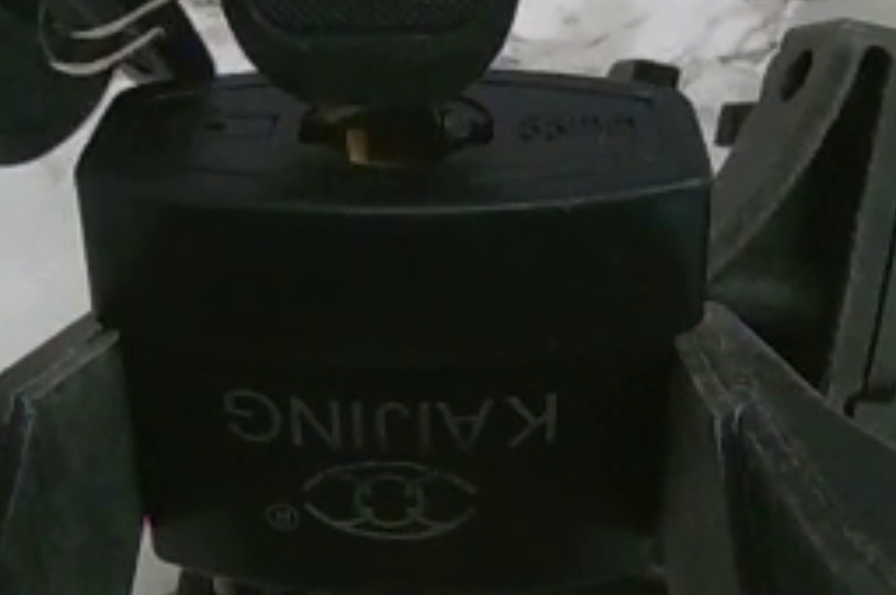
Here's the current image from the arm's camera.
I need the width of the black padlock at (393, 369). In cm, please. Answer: 5.1 centimeters
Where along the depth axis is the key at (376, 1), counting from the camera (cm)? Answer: 12.1 centimeters
